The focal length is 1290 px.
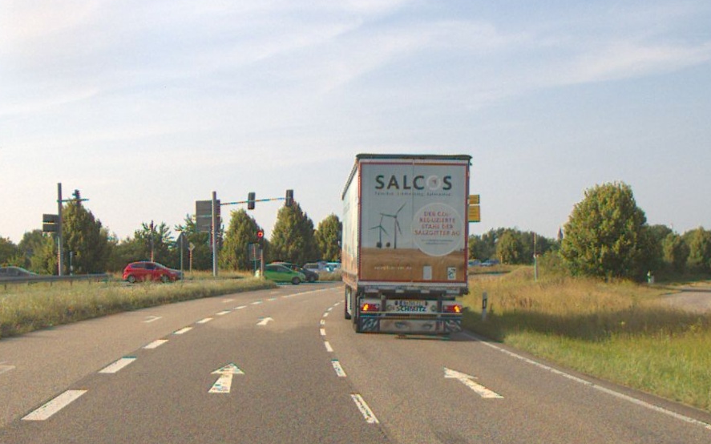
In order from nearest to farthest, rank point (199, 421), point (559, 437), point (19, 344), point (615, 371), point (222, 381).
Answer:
1. point (559, 437)
2. point (199, 421)
3. point (222, 381)
4. point (615, 371)
5. point (19, 344)

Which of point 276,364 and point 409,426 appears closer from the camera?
point 409,426

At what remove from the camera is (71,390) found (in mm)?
16102

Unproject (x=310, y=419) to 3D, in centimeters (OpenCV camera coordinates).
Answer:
(-47, 197, 1347)

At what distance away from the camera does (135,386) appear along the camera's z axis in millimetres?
16876

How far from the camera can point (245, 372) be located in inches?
762

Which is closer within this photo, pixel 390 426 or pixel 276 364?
pixel 390 426

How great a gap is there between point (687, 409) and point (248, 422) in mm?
5258

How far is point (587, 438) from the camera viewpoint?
12232 millimetres

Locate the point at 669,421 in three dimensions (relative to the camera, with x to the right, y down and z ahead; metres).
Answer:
(3.32, 2.02, 13.84)

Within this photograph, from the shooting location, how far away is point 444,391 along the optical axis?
17.0 meters

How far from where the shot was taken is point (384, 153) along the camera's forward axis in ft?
96.4

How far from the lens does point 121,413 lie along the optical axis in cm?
1376

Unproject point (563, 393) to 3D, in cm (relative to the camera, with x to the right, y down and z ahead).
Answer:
(269, 212, 1699)

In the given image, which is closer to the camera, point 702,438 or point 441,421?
point 702,438

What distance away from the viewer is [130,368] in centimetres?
1978

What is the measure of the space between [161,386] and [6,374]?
292cm

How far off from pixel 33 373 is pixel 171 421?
20.6 ft

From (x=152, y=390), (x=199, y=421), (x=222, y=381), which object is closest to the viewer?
(x=199, y=421)

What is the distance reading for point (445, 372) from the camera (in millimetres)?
19835

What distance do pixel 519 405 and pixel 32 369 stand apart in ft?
26.2

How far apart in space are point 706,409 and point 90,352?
1220cm

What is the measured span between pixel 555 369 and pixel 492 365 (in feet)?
4.03
